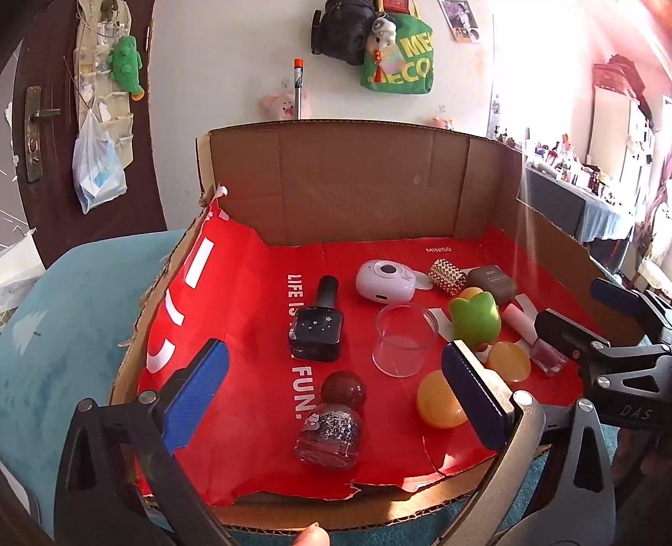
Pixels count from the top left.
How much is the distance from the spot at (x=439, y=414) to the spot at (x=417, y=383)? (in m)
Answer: 0.036 m.
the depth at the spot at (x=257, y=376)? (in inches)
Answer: 6.0 in.
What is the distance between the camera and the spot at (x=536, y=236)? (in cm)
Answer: 23.2 cm.
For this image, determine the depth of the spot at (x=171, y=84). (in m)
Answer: 0.769 m.
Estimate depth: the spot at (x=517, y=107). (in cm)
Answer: 103.9 cm.
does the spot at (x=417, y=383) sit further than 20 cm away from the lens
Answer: No.
